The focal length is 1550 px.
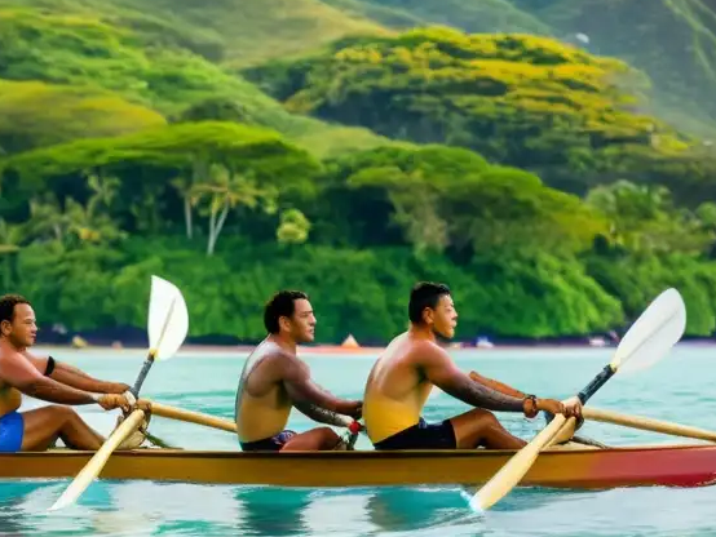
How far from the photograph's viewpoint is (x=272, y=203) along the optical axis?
140 feet

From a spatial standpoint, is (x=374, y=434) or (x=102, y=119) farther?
(x=102, y=119)

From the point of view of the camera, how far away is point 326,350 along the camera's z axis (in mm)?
38192

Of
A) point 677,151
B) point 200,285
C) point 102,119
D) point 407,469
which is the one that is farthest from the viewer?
point 677,151

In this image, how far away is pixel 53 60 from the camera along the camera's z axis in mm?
61757

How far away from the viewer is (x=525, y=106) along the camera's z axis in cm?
6034

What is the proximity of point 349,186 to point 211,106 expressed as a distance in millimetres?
11459

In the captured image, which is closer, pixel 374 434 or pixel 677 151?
pixel 374 434

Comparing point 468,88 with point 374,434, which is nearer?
point 374,434

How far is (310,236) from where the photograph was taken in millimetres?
43246

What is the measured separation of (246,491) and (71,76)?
54111 millimetres

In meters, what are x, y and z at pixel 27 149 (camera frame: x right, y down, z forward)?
(-9.98, -3.61, 46.77)

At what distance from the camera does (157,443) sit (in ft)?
27.3

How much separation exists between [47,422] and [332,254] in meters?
33.7

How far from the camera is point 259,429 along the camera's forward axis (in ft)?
25.9

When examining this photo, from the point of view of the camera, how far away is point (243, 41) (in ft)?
256

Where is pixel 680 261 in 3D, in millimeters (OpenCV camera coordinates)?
(9754, -210, 46973)

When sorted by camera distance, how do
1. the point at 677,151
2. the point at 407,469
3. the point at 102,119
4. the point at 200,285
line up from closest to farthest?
the point at 407,469 < the point at 200,285 < the point at 102,119 < the point at 677,151

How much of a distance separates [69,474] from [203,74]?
2296 inches

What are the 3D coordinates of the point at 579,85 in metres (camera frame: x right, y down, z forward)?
(8.79, -7.24, 61.82)

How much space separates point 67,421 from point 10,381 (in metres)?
0.51

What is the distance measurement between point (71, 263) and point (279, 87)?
30768 millimetres

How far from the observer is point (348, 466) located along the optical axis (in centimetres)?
755
